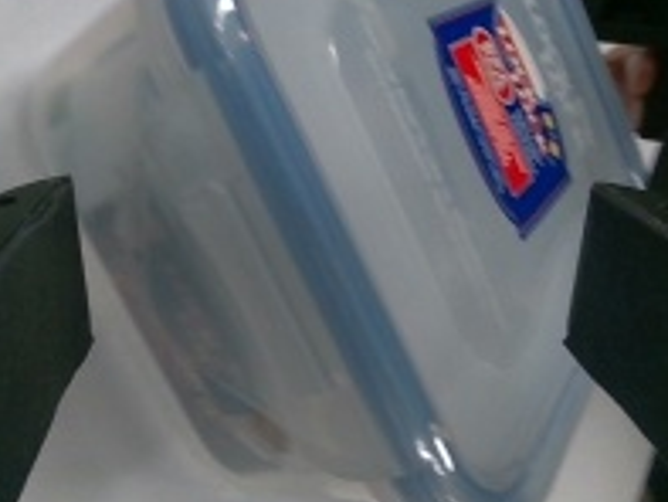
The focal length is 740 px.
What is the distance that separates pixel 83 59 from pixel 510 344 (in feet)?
0.269

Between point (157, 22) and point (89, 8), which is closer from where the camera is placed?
point (157, 22)

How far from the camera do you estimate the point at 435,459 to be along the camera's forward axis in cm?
8.5

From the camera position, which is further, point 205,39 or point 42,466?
point 42,466

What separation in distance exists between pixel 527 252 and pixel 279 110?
54 millimetres

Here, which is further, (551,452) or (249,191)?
(551,452)

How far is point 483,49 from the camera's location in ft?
0.396

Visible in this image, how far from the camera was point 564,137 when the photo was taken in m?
0.138

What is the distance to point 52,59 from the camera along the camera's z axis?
0.118 metres

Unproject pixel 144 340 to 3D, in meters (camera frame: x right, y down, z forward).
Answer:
(-0.031, 0.015, 0.118)

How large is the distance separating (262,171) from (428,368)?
0.101ft

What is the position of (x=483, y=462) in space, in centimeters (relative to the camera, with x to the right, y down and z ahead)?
(1.8, 2.6, 9.1)

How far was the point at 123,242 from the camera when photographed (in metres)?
0.105

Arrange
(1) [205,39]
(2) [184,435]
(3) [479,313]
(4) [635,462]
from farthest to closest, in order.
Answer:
1. (4) [635,462]
2. (2) [184,435]
3. (3) [479,313]
4. (1) [205,39]

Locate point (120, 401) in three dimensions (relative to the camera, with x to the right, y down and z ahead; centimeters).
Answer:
(-3.3, 2.4, 11.3)

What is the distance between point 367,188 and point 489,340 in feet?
0.094

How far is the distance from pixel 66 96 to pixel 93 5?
0.023m

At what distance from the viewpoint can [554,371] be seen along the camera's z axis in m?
0.108

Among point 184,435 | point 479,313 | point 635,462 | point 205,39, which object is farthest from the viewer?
point 635,462

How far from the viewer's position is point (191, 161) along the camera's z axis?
0.279ft

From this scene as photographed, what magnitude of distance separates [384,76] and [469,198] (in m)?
0.022

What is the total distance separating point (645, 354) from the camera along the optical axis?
0.086m

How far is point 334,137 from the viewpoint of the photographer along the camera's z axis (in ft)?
0.278
